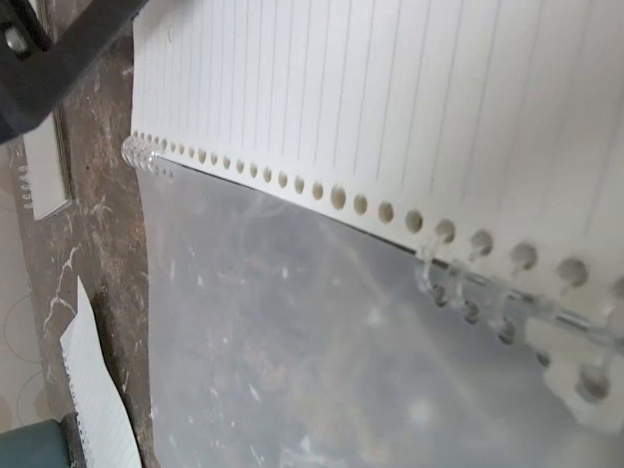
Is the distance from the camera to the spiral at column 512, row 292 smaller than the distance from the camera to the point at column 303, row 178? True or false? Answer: true
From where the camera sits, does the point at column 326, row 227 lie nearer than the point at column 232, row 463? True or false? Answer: true
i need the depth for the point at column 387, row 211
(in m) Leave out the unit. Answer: 0.128
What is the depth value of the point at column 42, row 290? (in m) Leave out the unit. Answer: 0.615
